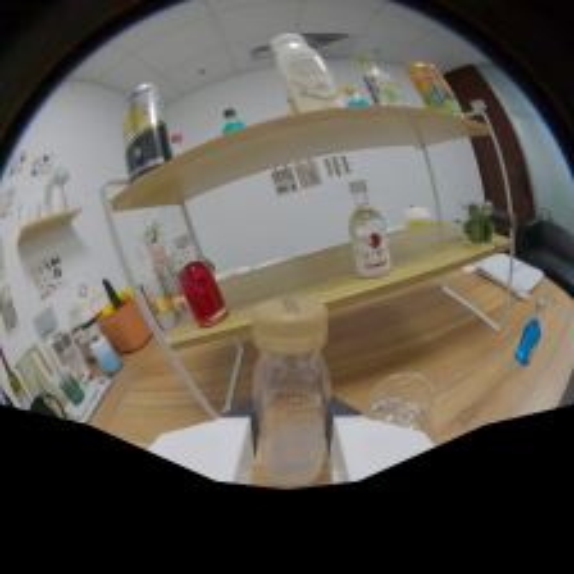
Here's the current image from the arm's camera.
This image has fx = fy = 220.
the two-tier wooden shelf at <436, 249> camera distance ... 23.5 centimetres
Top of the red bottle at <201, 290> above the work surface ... 22.2 centimetres
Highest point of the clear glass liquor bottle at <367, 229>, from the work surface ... 24.8 centimetres
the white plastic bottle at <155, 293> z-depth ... 65.2 centimetres
